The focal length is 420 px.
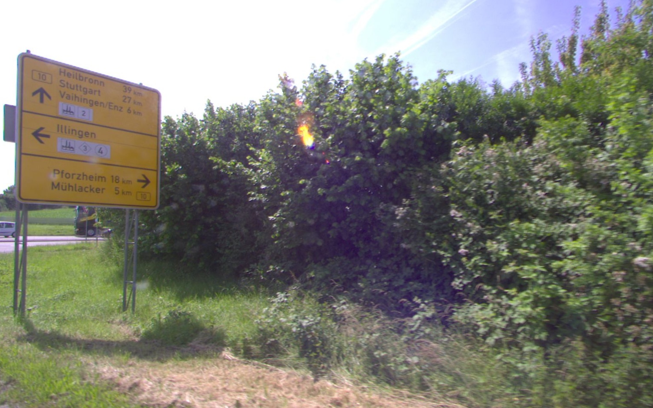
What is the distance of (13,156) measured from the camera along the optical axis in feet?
25.2

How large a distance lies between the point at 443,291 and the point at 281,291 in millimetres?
3877

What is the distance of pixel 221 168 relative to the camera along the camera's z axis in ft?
40.3

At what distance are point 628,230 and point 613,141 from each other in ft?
4.76

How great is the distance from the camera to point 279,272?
966cm

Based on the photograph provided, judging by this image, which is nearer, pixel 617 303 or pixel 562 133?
pixel 617 303

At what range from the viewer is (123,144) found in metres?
8.96

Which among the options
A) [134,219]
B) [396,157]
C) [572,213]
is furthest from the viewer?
[134,219]

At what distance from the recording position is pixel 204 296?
374 inches

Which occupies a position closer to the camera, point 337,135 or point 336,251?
point 337,135

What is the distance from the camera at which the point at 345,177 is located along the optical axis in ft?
27.3

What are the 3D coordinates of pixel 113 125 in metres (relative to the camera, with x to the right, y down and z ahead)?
(-4.24, -1.49, 8.83)

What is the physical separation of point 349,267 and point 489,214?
9.63 ft

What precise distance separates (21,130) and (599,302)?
9.12 meters

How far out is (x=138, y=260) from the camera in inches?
593

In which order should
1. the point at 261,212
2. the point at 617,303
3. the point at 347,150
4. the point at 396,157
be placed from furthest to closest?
the point at 261,212 → the point at 347,150 → the point at 396,157 → the point at 617,303

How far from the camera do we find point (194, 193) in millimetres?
11812

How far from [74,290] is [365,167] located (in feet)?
26.4

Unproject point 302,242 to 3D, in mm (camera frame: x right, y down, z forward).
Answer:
(-522, 825, 9448)

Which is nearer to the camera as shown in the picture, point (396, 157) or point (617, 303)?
point (617, 303)

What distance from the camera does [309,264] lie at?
34.2 ft

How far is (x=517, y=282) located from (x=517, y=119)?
3.67 meters

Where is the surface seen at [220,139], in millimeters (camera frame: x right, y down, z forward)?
(-2798, -1630, 11567)
